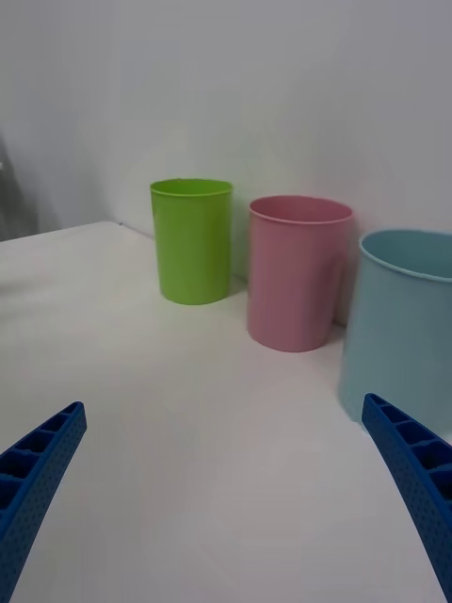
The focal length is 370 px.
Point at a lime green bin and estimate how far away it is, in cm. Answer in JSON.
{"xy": [192, 229], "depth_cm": 67.0}
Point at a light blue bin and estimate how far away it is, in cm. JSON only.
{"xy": [399, 334], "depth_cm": 39.0}
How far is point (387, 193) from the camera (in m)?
0.550
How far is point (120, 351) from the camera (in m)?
0.604
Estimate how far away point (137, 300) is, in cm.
76.2
